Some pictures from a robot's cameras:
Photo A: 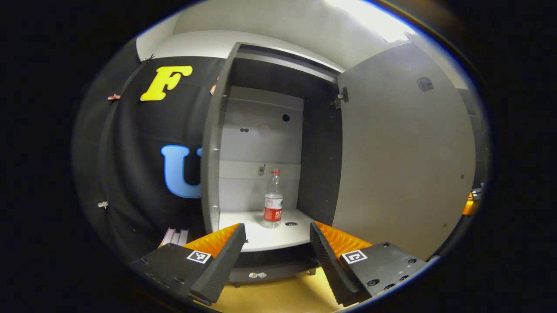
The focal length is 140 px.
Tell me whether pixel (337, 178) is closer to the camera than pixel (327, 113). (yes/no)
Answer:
yes
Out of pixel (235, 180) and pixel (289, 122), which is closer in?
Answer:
pixel (235, 180)
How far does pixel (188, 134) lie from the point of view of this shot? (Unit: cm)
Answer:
approx. 59.3 centimetres
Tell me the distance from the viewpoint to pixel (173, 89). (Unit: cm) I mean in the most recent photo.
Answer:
approx. 52.9 centimetres
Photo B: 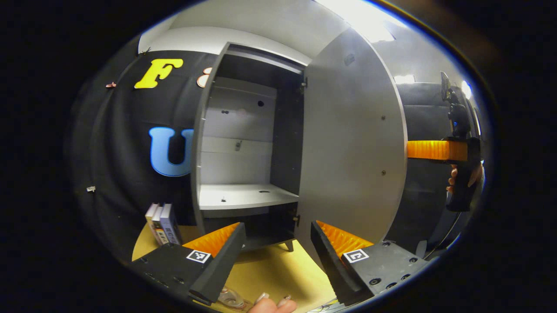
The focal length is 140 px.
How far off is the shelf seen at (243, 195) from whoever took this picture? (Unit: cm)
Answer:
approx. 47.5 centimetres
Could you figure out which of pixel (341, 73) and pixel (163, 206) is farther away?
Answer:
pixel (163, 206)
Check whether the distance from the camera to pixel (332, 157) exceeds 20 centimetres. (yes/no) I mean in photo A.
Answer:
yes
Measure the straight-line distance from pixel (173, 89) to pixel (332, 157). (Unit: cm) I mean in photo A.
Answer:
approx. 89.2 centimetres
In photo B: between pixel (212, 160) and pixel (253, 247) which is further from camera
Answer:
pixel (212, 160)
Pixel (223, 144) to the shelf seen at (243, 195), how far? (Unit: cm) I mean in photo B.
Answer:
approx. 28.9 centimetres
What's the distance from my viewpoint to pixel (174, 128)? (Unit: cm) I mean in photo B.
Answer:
approx. 59.9 centimetres
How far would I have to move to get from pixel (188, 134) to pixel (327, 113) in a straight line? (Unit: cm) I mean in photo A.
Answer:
approx. 65.0 centimetres
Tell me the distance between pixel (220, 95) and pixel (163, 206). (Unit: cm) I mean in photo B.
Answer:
approx. 63.2 centimetres
